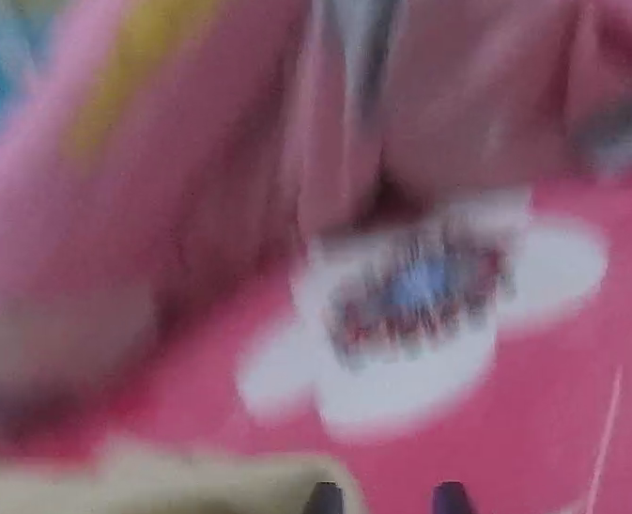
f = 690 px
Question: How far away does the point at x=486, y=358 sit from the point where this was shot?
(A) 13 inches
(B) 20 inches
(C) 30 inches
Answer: A

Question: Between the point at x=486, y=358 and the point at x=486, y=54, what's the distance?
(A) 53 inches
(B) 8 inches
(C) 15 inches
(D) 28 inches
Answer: B

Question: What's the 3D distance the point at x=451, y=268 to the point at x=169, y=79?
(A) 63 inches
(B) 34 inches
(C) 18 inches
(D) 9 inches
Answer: D

